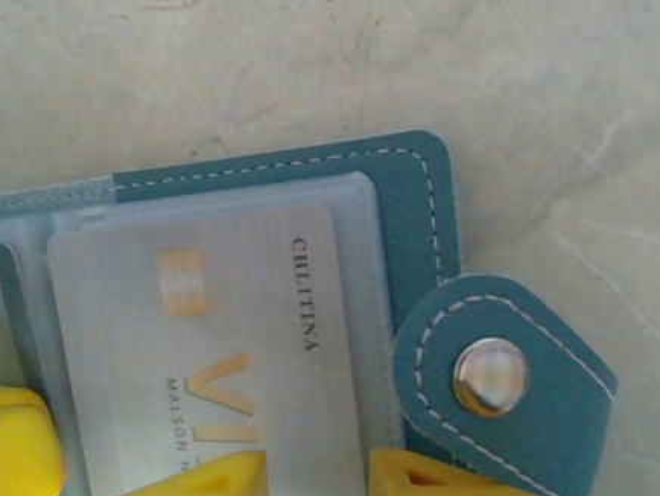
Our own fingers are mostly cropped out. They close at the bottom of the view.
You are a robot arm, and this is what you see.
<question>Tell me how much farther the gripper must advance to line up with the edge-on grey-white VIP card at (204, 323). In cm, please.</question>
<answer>The approach depth from the fingertips to the edge-on grey-white VIP card at (204, 323) is about 1.9 cm.</answer>
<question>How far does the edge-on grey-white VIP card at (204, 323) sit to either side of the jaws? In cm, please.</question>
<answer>Measured sideways from the fingers, the position of the edge-on grey-white VIP card at (204, 323) is 1.9 cm to the left.</answer>
